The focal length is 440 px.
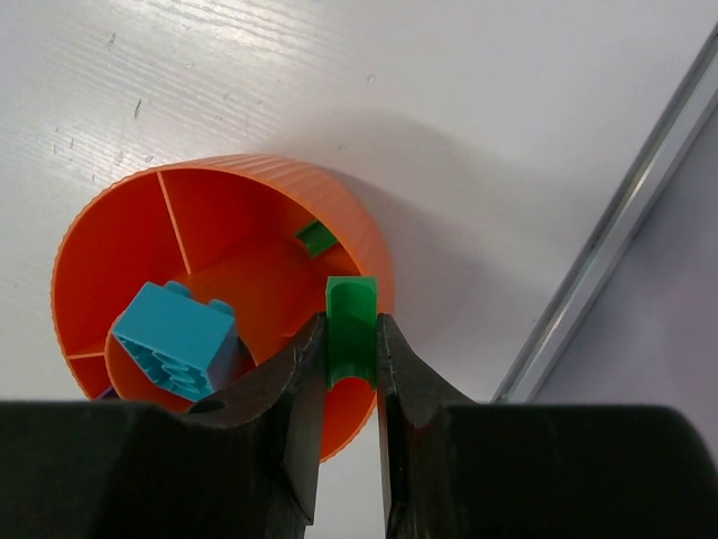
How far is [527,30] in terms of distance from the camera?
0.696ft

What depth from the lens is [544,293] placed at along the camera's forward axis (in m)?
0.254

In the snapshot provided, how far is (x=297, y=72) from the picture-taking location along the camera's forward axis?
23.2 cm

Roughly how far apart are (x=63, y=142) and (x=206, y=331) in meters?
0.207

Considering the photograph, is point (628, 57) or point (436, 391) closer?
point (436, 391)

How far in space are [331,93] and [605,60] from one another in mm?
137

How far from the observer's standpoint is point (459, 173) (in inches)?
9.39

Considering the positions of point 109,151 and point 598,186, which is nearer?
point 598,186

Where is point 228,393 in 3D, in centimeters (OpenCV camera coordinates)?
(-2.6, 2.3, 8.2)

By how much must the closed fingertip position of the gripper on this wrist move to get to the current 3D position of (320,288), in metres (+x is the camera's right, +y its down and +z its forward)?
(-0.019, -0.008, 0.070)

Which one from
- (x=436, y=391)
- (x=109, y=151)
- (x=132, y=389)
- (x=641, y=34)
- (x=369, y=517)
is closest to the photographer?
(x=436, y=391)

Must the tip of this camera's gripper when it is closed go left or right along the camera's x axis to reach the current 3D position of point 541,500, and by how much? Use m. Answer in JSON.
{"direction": "right", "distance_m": 0.017}

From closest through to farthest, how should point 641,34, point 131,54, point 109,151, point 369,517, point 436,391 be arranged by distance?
1. point 436,391
2. point 641,34
3. point 131,54
4. point 109,151
5. point 369,517

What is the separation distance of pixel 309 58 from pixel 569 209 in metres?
0.160

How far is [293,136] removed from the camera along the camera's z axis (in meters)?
0.244

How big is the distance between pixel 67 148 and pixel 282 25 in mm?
152

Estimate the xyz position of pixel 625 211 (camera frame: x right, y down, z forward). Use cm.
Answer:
(14.0, -3.0, 23.7)

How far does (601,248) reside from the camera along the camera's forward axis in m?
0.246

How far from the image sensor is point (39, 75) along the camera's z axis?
251mm

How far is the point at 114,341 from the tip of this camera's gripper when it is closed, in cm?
9.3

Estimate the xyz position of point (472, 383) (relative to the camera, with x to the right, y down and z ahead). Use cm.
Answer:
(6.7, 7.4, 28.0)

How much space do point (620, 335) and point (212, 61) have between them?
27.2 centimetres

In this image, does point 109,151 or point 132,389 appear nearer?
point 132,389

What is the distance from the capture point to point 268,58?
0.232 meters

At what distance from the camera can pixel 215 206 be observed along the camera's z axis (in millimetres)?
197

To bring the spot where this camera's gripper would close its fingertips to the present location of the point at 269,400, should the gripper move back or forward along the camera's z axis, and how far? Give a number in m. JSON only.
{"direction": "back", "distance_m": 0.072}

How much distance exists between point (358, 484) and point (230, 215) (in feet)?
0.729
